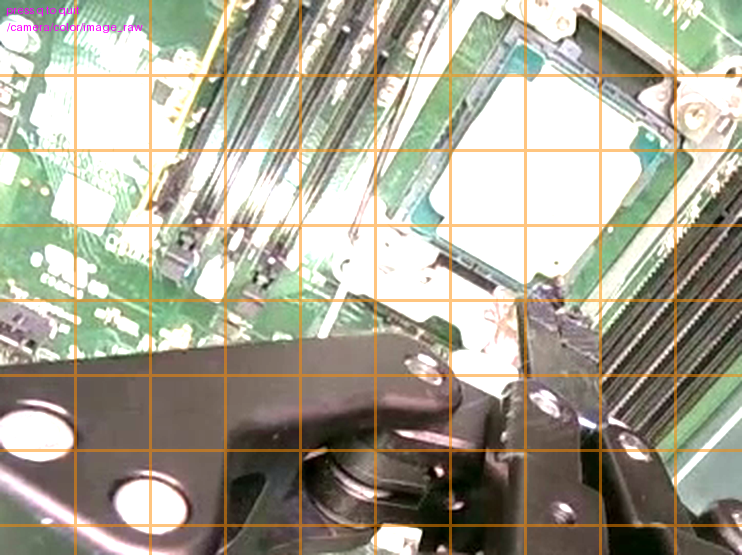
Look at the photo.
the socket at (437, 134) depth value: 0.20 m
